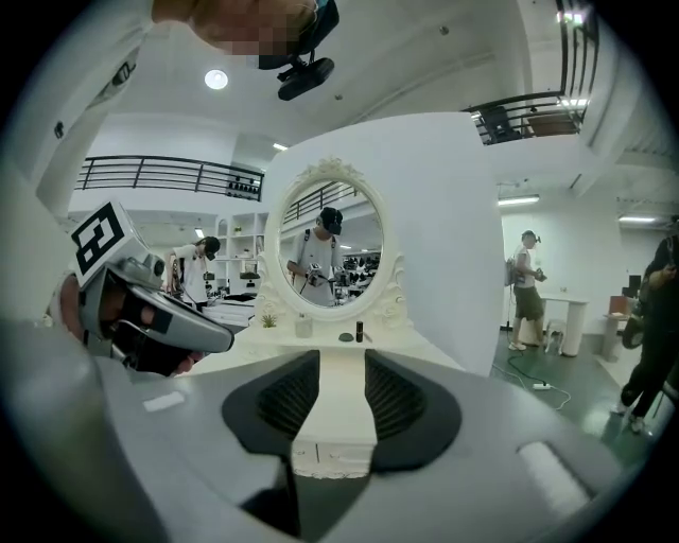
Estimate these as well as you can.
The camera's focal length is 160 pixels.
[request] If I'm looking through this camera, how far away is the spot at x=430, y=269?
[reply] Approximately 0.723 m.
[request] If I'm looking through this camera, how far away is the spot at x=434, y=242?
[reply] Approximately 0.714 m.
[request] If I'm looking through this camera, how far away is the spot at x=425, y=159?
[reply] Approximately 0.729 m.
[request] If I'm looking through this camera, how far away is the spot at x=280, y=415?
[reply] Approximately 0.066 m.
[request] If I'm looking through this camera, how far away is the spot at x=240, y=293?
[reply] Approximately 2.264 m.
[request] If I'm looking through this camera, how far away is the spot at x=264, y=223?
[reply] Approximately 2.057 m.
